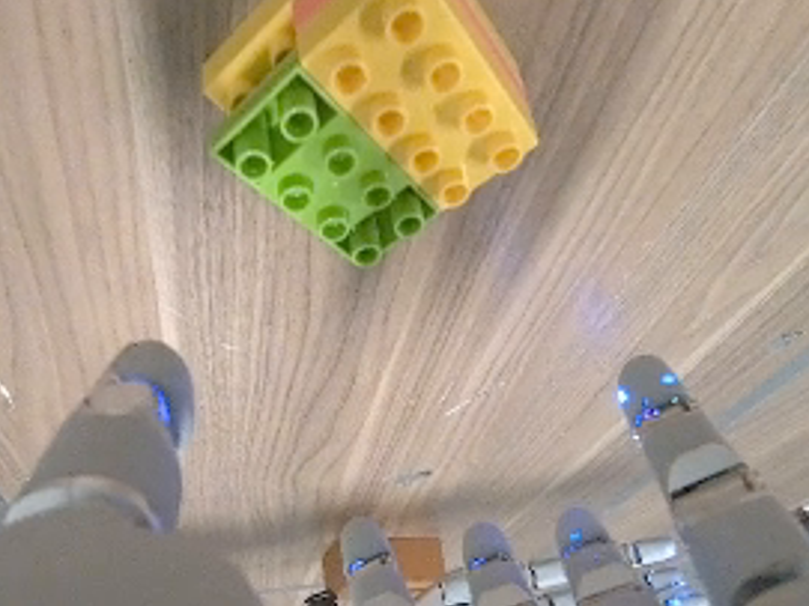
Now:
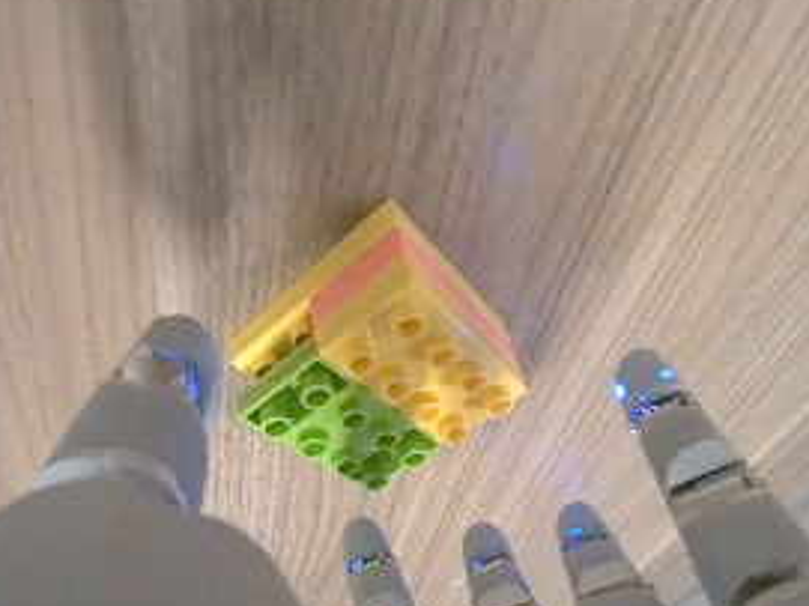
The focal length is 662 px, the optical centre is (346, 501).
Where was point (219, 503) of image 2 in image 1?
[200, 298]
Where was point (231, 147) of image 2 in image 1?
out of view
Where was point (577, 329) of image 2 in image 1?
[600, 85]
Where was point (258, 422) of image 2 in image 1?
[232, 158]
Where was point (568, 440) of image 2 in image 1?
[580, 239]
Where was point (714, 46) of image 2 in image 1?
out of view
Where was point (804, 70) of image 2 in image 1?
out of view
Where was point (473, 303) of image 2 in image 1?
[482, 23]
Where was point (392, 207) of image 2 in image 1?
out of view
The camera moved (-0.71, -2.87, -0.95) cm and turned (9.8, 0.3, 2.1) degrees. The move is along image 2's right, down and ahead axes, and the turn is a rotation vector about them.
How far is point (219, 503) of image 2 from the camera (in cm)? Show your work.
Match in image 1: (200, 298)
Lens distortion: small, but non-square pixels can throw off triangulation
Estimated depth ≈ 28.0 cm
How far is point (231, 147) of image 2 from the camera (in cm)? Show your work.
Match in image 1: out of view, so can't triangulate
Estimated depth ≈ 15.6 cm
